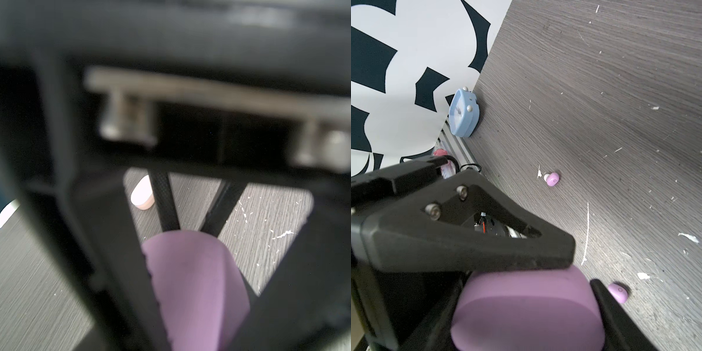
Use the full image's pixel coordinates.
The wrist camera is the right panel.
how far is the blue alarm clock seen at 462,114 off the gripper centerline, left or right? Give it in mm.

left 142

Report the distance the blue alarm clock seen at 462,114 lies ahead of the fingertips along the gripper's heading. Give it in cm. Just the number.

39.7

